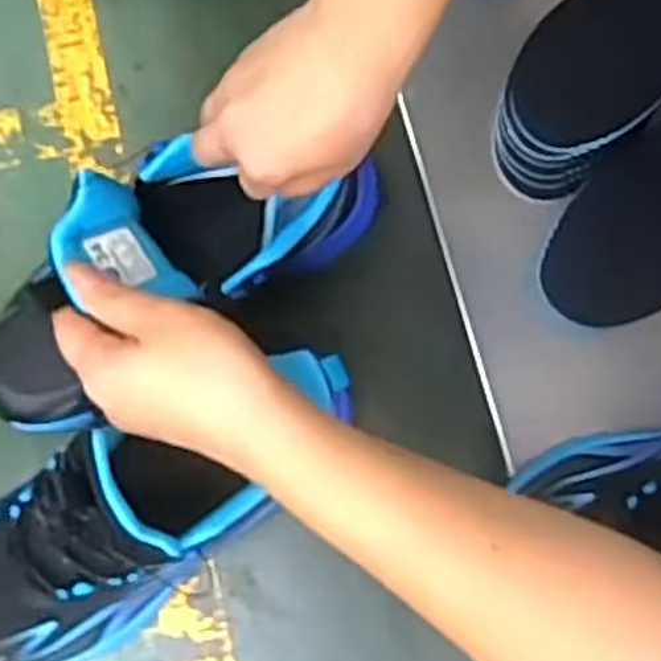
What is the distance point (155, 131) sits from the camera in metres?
0.565

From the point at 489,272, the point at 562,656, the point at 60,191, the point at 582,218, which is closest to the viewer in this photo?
the point at 562,656

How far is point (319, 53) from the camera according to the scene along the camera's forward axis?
0.365 m

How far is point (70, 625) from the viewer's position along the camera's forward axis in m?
0.471

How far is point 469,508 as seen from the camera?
0.338 meters

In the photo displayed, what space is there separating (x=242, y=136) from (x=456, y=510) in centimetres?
16.8

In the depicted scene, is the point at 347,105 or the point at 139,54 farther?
the point at 139,54

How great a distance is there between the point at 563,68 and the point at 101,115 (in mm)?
273

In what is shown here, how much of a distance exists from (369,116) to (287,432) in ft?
0.423

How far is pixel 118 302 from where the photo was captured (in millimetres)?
396

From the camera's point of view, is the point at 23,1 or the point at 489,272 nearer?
the point at 23,1

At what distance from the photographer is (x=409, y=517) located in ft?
1.098

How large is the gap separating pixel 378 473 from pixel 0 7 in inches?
15.81

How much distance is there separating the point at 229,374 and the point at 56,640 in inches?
7.61

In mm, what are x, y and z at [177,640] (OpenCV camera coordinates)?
(-78, 157, 517)

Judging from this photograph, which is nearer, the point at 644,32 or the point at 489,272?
the point at 644,32

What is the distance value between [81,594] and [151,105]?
0.919ft

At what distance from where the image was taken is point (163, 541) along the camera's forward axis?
408mm

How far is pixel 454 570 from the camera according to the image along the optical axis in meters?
0.328

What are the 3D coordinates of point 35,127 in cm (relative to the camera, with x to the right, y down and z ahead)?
(-17.6, -12.2, 56.2)

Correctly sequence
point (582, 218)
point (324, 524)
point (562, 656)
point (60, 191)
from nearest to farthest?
1. point (562, 656)
2. point (324, 524)
3. point (582, 218)
4. point (60, 191)

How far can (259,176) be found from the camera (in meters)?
0.387

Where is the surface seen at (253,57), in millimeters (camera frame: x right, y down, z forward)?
(-32, -114, 384)
